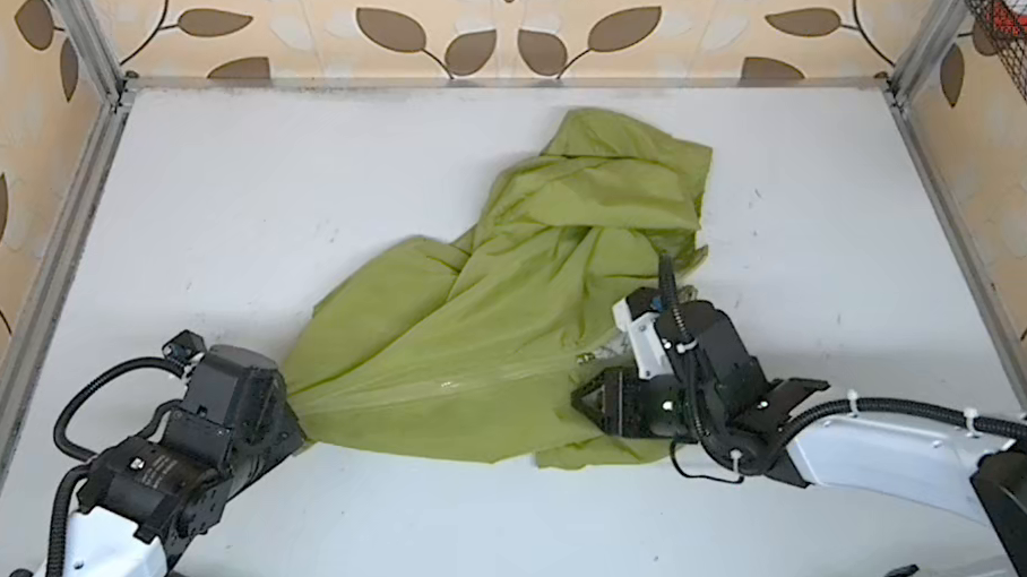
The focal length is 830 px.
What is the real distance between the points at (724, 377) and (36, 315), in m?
0.830
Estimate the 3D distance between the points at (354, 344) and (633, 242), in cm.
35.0
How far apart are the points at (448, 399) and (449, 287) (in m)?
0.127
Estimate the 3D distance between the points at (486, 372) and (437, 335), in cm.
7.3
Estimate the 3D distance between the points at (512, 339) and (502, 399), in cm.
6.3
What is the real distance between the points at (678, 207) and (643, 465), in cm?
32.0
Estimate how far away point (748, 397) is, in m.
0.697
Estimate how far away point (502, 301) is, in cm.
91.8
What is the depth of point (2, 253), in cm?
99.7
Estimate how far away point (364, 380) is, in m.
0.846
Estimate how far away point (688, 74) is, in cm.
125.7
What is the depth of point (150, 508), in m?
0.550
